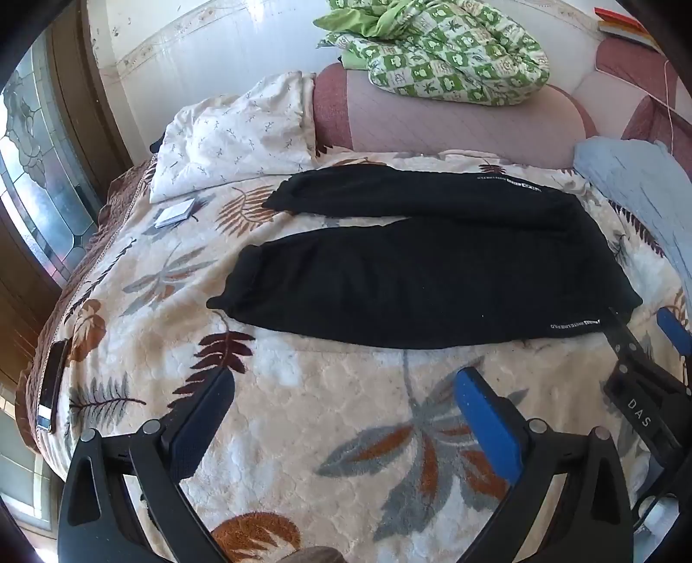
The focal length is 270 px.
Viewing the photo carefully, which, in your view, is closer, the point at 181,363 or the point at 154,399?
the point at 154,399

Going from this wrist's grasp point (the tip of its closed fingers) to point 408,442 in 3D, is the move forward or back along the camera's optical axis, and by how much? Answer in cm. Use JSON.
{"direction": "forward", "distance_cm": 3.7}

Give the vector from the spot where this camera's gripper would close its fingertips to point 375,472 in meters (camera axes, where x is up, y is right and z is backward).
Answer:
(-0.093, 0.022, -0.025)

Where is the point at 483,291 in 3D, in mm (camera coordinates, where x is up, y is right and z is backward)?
(0, 141, -243)

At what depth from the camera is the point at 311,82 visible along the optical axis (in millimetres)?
503

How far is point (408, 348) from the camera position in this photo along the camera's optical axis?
21.6cm

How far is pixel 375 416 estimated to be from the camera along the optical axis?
18.4cm

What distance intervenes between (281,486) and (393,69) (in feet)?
2.074

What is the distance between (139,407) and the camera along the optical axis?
0.600 feet

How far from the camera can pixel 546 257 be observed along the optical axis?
25.8 centimetres

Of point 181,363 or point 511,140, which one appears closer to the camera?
point 181,363

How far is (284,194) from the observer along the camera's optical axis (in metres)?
0.385

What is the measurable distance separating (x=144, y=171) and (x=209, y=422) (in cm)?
73.1

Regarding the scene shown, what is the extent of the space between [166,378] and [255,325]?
109 millimetres

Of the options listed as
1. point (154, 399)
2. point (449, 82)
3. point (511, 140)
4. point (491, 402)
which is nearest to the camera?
point (491, 402)

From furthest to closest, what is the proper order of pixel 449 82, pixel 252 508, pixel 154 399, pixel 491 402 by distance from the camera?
pixel 449 82 → pixel 154 399 → pixel 252 508 → pixel 491 402

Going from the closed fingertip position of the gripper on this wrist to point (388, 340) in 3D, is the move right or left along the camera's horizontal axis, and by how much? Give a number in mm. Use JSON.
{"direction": "right", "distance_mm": 37}

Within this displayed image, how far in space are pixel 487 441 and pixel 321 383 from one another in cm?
15.2

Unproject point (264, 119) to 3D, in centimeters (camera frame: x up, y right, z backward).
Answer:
(34.5, -16.2, -43.5)

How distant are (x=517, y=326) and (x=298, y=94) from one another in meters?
0.617

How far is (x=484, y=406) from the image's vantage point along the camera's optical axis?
0.080 metres

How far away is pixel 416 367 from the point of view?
207 millimetres

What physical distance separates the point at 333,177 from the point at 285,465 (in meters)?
0.404

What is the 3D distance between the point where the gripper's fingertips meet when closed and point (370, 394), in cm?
8.3

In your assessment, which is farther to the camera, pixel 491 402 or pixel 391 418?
pixel 391 418

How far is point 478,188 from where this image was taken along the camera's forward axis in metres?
0.360

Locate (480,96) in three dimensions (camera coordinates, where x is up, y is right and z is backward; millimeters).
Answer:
(396, 276, -379)
